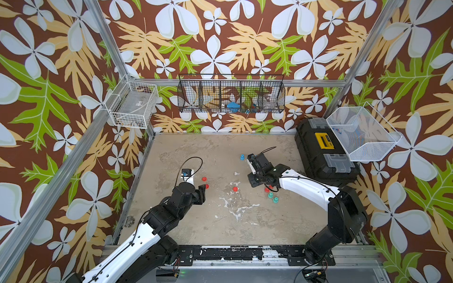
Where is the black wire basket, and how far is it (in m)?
(233, 93), 1.021 m
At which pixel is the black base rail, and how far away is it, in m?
(294, 255), 0.757 m
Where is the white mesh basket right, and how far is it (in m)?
(364, 136), 0.835 m
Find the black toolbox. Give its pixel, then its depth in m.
(321, 153), 0.897 m
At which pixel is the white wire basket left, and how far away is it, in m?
(129, 103), 0.875 m
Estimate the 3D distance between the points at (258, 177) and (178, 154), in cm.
59.0
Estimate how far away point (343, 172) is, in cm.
84.1
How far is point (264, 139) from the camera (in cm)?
120.3
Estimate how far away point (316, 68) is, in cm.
91.1
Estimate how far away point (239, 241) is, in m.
0.802
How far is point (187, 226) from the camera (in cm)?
84.4
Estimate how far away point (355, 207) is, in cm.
46.6
